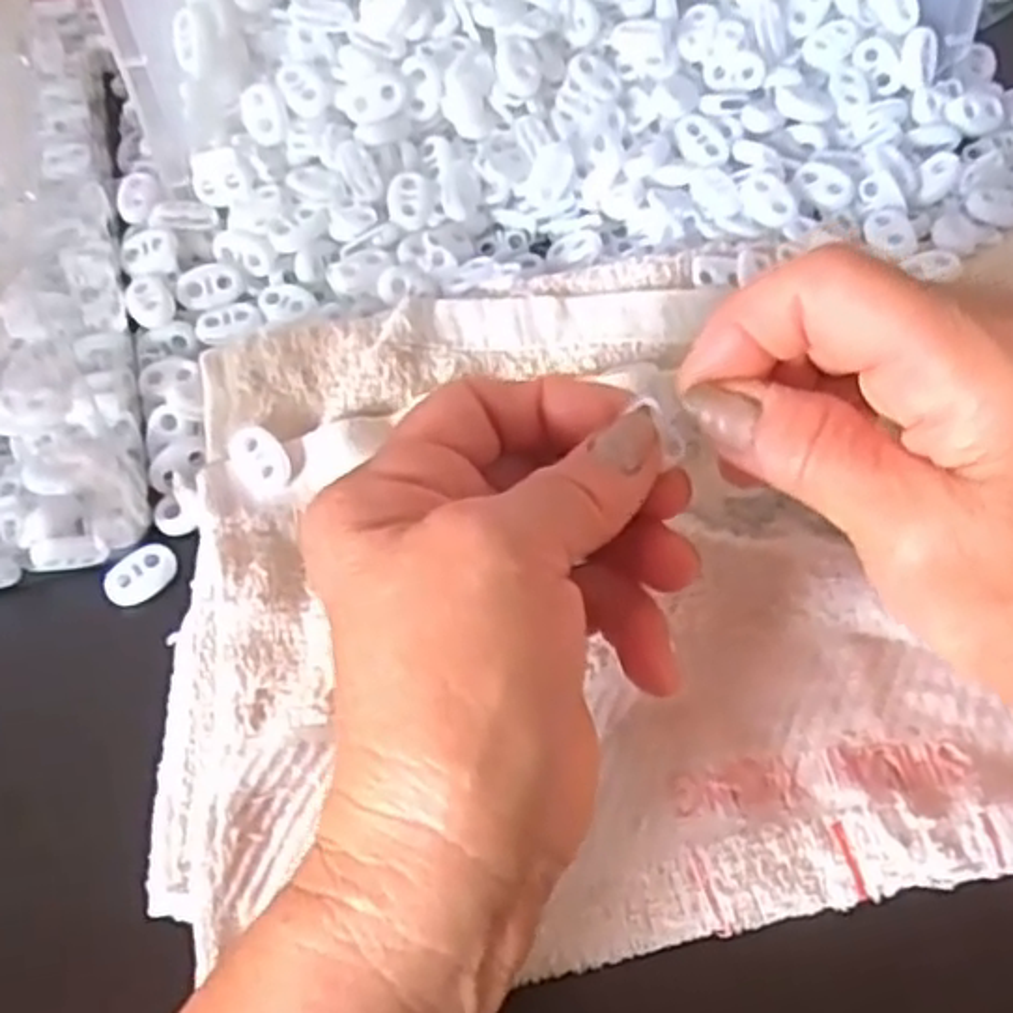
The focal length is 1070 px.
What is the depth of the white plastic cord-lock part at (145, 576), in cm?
33.3
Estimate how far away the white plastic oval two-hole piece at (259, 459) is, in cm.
33.4
